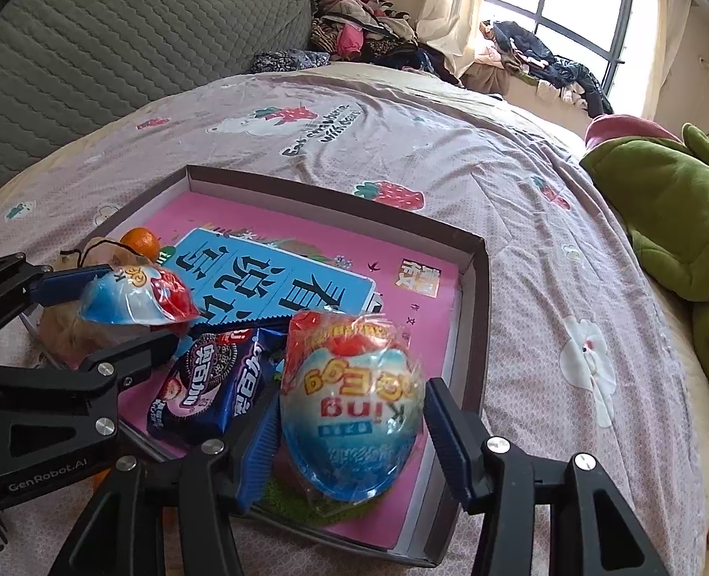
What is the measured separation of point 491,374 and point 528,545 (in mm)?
151

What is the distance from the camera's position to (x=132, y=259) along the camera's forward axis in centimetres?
16.5

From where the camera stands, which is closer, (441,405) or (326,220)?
(441,405)

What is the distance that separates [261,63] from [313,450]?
1.336 m

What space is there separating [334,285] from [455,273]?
0.096 meters

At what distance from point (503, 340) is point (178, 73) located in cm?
109.2

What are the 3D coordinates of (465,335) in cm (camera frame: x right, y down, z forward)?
(7.0, 3.0, 18.6)

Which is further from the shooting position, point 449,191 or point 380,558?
point 449,191

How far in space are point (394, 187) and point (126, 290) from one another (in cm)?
28.5

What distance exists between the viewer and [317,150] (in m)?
0.372

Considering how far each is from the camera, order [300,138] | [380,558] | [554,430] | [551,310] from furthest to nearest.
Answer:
[300,138] > [551,310] > [554,430] > [380,558]

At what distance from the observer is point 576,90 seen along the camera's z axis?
1646 mm

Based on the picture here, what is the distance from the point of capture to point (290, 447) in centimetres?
9.4

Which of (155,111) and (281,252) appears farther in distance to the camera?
(155,111)

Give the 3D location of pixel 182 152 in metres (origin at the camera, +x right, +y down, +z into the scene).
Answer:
(-0.236, -0.191, 0.350)

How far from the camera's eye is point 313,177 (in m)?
0.325

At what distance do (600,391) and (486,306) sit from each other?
124 mm

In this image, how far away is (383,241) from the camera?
0.830 feet

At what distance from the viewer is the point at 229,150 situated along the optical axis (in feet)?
1.180

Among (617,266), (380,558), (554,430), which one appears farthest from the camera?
(617,266)

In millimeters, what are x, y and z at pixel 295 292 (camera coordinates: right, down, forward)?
(-39, 3, 205)

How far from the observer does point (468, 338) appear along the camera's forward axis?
0.182 meters

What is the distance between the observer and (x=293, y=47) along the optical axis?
116.6 cm
